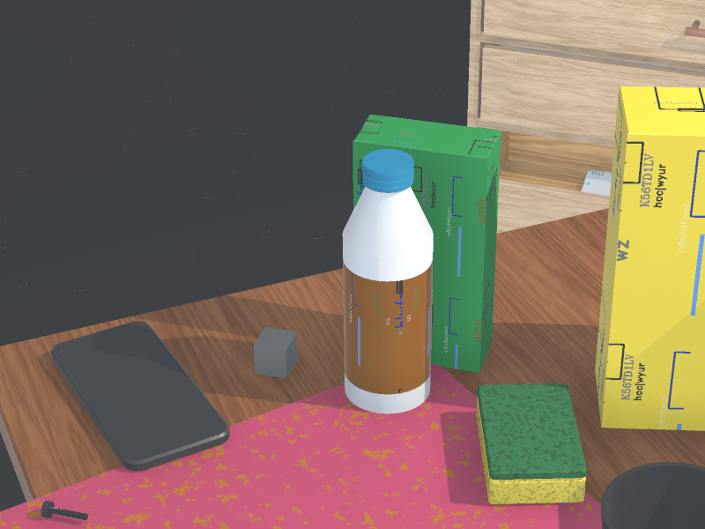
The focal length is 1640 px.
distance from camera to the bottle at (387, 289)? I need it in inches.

38.2 in

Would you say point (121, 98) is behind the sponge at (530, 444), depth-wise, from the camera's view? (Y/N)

Y

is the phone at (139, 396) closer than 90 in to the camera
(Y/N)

Y

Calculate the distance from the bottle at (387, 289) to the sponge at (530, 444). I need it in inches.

4.9 in

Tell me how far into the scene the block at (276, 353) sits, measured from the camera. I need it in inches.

41.2 in

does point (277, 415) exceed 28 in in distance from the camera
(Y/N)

Y

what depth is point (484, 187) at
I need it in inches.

38.8 in

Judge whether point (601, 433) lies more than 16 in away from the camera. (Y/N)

Y

